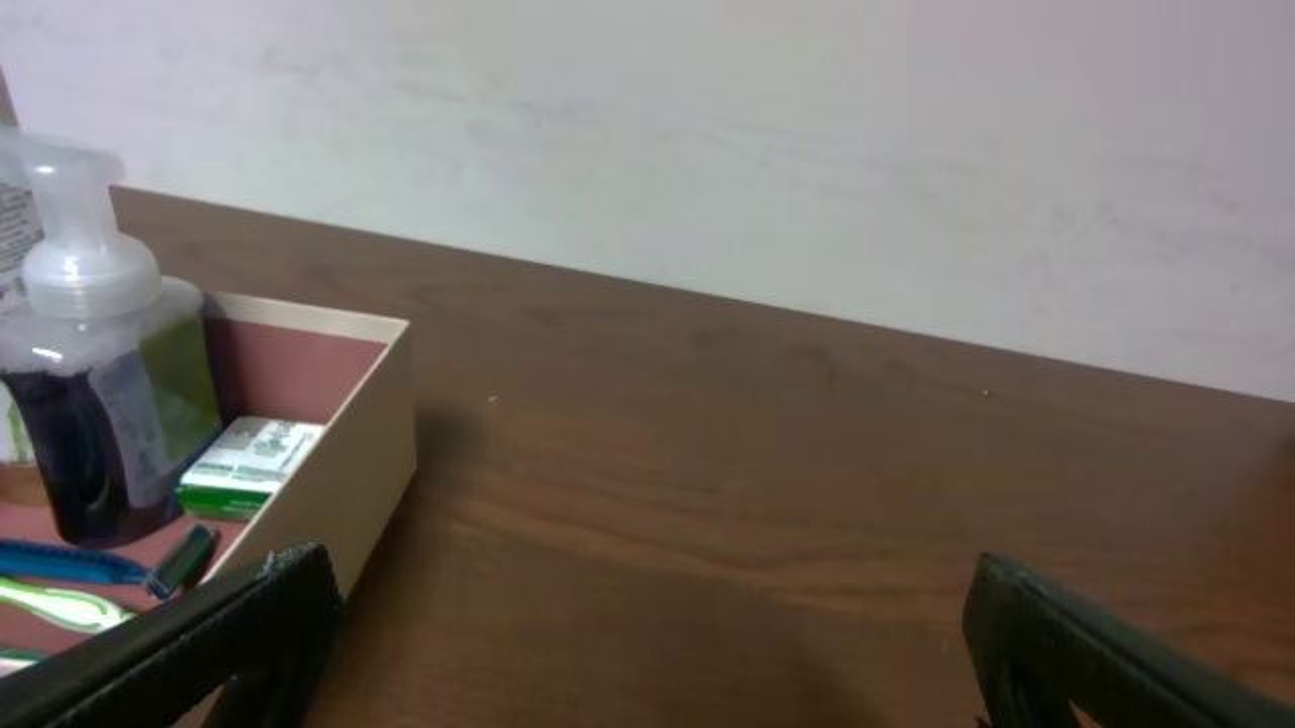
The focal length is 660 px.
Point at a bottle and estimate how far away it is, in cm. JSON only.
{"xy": [106, 373], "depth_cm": 25.2}
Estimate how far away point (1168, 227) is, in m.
0.52
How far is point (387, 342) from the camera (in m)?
0.32
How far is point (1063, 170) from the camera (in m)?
0.51
